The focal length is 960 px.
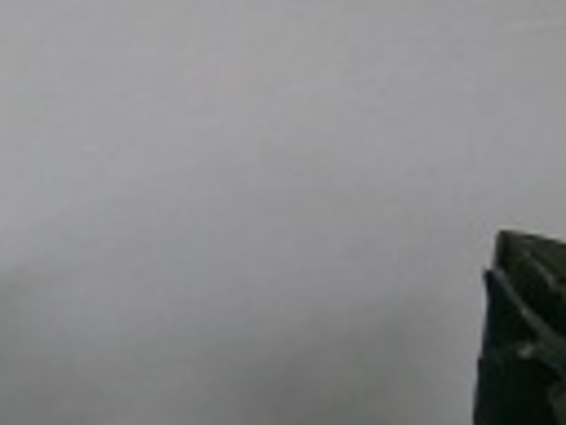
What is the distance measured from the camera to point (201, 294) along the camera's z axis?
133 millimetres

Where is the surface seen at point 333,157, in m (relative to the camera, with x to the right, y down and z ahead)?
(0.007, -0.008, 0.150)

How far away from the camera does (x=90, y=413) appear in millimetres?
120

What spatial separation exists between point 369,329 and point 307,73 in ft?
0.15

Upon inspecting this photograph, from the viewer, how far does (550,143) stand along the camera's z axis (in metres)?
0.16

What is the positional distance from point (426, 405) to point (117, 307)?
0.04 metres

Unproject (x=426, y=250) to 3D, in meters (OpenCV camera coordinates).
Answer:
(0.020, 0.006, 0.143)

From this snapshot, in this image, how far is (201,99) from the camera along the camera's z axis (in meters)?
0.15

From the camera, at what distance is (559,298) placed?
90 mm

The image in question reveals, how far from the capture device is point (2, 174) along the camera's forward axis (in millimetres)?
137

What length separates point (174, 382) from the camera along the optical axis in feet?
0.41

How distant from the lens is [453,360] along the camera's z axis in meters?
0.13

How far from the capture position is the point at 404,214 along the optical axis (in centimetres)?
14.6

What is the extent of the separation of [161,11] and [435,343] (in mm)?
70

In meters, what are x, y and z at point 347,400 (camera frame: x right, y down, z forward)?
(0.008, 0.025, 0.128)
